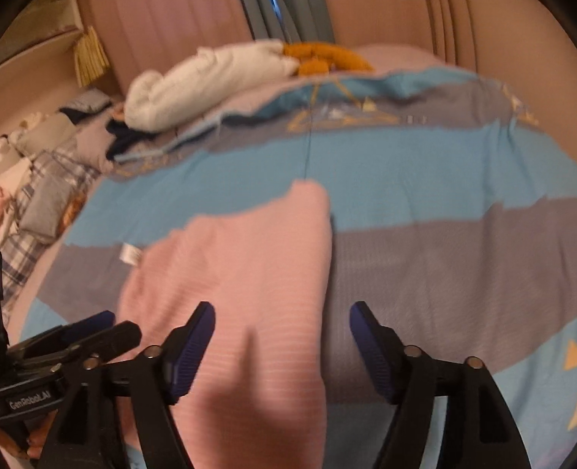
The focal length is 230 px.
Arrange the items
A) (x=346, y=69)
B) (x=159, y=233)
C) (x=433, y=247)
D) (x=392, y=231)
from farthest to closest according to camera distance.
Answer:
(x=346, y=69) → (x=159, y=233) → (x=392, y=231) → (x=433, y=247)

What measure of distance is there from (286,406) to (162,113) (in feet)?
2.303

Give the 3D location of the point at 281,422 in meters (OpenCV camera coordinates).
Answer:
(-0.004, 0.104, 0.100)

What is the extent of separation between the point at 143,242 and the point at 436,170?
441 mm

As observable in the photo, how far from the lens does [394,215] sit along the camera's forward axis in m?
0.231

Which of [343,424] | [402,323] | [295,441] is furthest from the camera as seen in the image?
[402,323]

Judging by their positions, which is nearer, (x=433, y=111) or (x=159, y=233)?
(x=159, y=233)

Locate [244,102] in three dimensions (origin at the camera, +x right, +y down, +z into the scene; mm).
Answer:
(-111, -337, 523)

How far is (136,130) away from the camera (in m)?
0.594

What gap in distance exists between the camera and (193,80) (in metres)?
0.490

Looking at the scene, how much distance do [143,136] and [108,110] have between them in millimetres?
762

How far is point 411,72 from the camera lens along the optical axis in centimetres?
39.4

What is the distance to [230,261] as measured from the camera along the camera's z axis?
21.1 centimetres

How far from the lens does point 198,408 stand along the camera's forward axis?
116 millimetres

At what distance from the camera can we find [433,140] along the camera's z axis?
321 millimetres

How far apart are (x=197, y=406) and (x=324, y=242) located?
154 mm

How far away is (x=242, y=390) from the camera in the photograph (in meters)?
0.124

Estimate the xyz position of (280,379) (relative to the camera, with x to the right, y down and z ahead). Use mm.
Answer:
(-4, 84, 117)

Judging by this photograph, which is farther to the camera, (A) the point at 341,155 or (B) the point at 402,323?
(A) the point at 341,155

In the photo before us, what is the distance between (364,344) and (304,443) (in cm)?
6.9

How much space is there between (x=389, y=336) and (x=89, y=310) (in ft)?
1.241

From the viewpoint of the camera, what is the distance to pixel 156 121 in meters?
0.542

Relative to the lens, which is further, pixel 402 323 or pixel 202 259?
pixel 202 259
